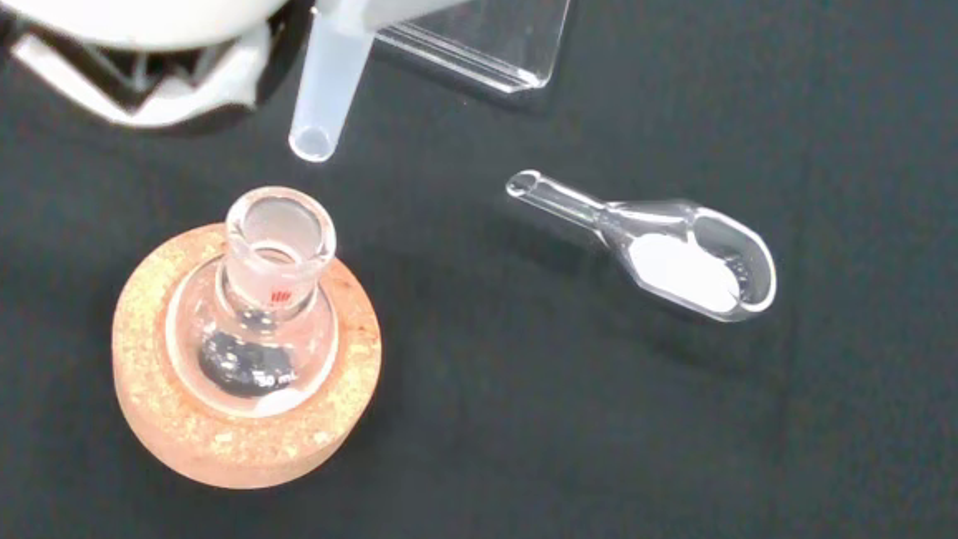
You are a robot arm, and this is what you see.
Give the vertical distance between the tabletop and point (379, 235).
0.0 inches
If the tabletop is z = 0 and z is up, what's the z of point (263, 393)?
1.3 inches
